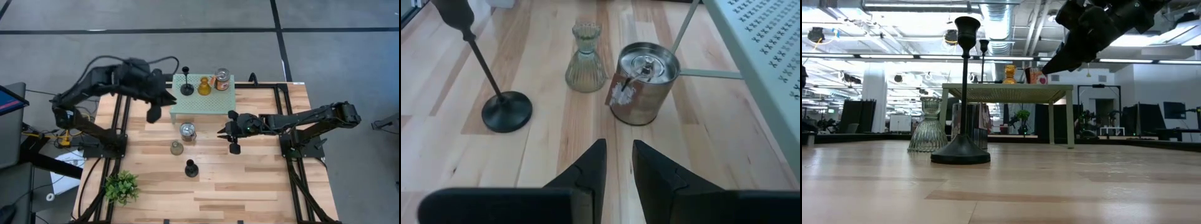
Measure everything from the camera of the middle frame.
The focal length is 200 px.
Prompt: From the camera, how far is the silvery tin-like jar at (643, 82), in mm? No need to be exact.
Response: Around 225 mm.

Prompt: Length of the silvery tin-like jar at (643, 82) (longest side), in mm? No need to be exact.
Response: Somewhere around 114 mm.

